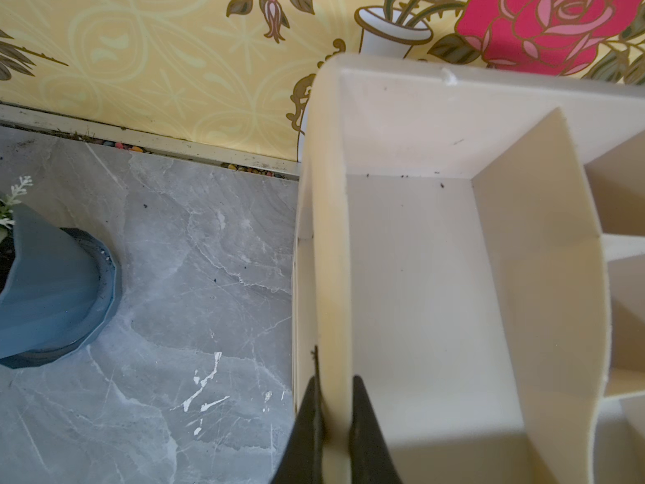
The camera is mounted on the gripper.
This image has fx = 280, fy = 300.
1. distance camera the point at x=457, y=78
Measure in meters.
0.112 m
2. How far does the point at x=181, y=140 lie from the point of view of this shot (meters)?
0.386 m
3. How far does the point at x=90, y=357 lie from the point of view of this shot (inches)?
11.8 in
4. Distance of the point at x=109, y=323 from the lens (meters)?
0.309 m
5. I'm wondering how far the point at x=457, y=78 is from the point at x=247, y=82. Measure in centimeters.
24.0 cm
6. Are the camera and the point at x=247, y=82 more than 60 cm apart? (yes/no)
No
